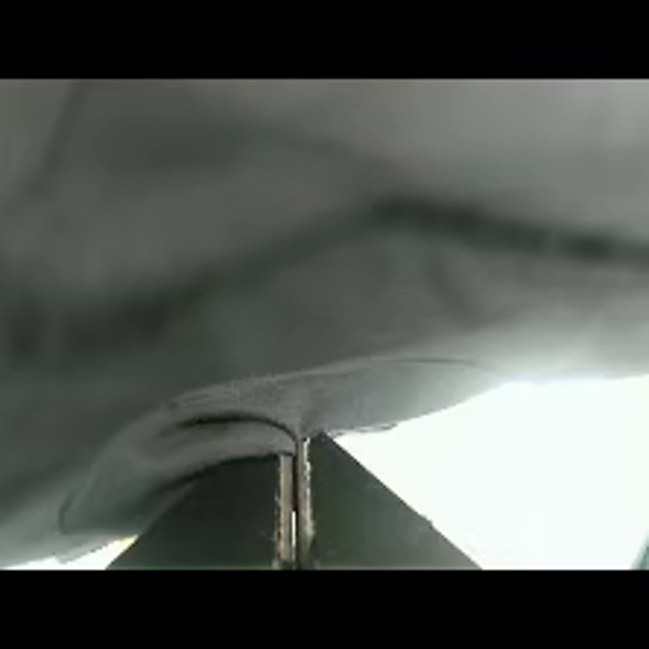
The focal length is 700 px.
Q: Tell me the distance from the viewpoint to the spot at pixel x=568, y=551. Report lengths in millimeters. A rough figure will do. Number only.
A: 605
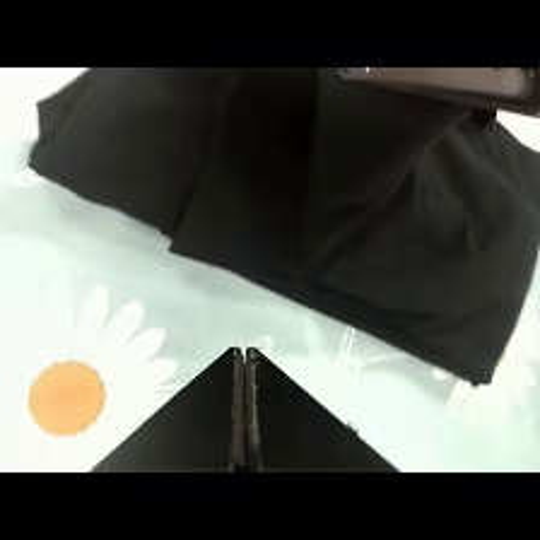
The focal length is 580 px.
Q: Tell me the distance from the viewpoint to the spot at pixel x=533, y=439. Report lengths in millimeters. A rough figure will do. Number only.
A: 466
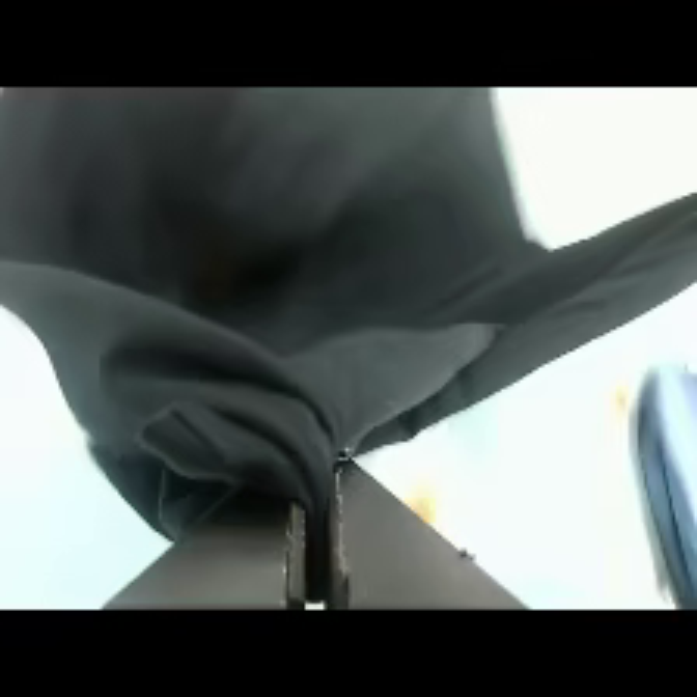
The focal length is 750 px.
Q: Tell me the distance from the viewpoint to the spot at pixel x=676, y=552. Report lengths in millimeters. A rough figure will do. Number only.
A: 762
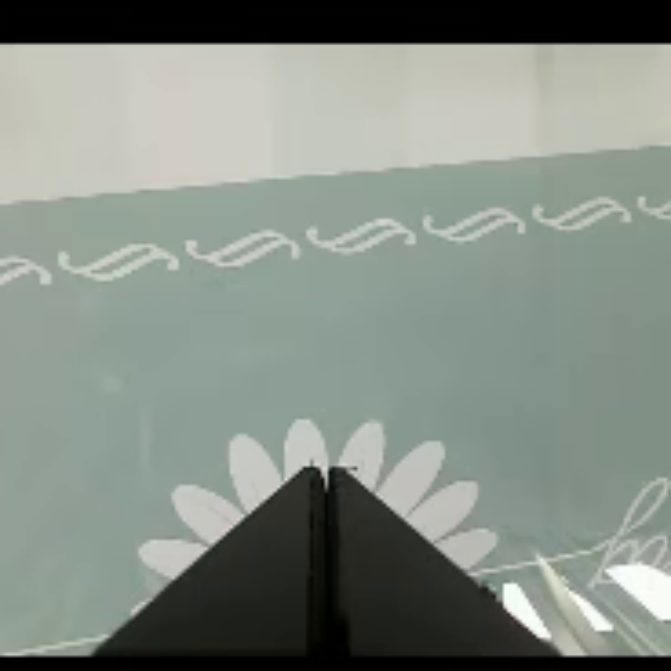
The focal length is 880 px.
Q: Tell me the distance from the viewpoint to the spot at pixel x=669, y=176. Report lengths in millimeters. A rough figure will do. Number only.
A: 284
